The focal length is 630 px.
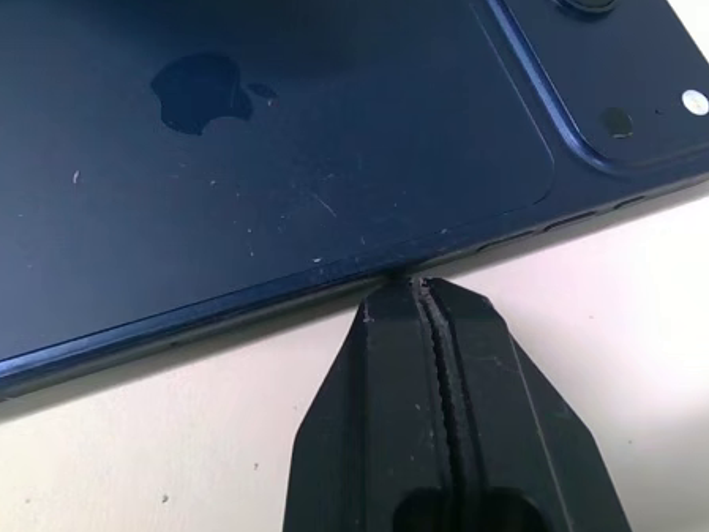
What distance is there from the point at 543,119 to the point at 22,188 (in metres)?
0.09

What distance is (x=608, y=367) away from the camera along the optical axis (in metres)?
0.11

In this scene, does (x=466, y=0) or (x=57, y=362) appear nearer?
(x=57, y=362)

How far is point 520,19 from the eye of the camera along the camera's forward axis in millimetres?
120

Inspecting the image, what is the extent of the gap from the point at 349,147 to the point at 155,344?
0.04 metres

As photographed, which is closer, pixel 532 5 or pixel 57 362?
pixel 57 362

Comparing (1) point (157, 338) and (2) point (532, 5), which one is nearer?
(1) point (157, 338)

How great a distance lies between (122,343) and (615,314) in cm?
8.4

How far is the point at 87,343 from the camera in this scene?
0.276 ft

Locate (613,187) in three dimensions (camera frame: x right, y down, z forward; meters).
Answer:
(0.047, -0.014, 0.111)

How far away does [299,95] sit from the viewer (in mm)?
105

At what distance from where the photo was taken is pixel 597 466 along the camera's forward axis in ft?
0.20

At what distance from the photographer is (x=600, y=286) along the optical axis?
115mm

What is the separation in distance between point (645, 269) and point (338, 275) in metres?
0.06

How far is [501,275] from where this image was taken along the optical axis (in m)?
0.11

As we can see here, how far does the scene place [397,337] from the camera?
0.242 ft

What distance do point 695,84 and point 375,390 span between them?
10.1 centimetres

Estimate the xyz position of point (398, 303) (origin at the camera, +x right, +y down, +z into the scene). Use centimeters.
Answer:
(0.6, 0.5, 8.1)

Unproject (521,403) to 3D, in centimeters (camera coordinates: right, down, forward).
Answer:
(1.8, 1.4, 6.5)

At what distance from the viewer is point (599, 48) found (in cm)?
12.2

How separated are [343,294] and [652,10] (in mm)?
92
